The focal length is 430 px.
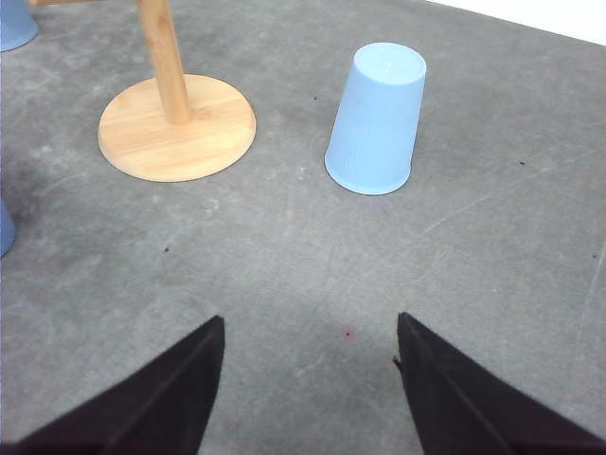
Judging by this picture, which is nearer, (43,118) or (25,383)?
(25,383)

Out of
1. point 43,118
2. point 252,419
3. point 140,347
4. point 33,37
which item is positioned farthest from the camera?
point 33,37

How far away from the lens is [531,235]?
375 millimetres

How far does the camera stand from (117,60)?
0.497 metres

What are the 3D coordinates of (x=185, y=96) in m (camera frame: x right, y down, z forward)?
(-0.117, -0.121, 0.399)

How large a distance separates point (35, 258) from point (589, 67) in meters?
0.646

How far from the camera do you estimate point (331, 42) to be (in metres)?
0.547

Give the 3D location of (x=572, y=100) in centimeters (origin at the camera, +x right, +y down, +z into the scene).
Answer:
(30.3, -14.5, 50.0)

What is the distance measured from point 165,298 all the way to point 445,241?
0.231m

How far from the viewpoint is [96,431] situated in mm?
70

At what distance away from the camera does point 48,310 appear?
1.006 ft

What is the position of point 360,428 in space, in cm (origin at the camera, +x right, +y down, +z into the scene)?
(3.1, 12.8, 27.1)

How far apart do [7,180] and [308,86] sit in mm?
309

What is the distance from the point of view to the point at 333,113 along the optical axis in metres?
0.461

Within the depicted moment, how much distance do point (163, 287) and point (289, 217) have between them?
117 mm

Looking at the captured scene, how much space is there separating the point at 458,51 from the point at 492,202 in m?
0.253

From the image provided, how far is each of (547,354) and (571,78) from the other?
38.2cm

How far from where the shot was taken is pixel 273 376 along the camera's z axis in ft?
0.944

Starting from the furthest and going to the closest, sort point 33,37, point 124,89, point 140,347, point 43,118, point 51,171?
point 33,37 > point 124,89 > point 43,118 > point 51,171 > point 140,347

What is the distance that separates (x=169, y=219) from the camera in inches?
14.26

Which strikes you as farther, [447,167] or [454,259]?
[447,167]

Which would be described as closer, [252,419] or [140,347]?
[252,419]

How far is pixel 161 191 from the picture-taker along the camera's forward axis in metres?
0.379
